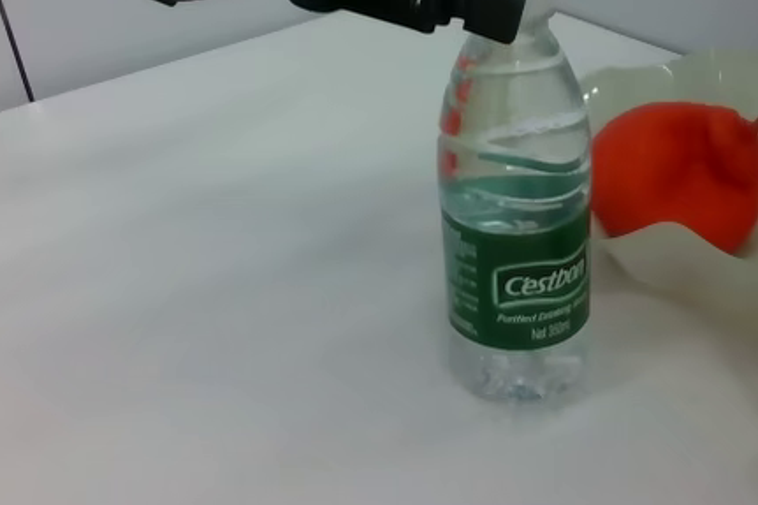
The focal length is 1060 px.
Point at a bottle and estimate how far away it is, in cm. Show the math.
Location: (516, 138)
Edges: (440, 175), (590, 175)
Apparent size = 590 - 440 = 150 px
Physical size ~ 5.8 cm
Depth = focal length * physical size / apparent size = 1060 * 5.8 / 150 = 41.0 cm
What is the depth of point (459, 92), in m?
0.402
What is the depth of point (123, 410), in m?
0.482
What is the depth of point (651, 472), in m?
0.400
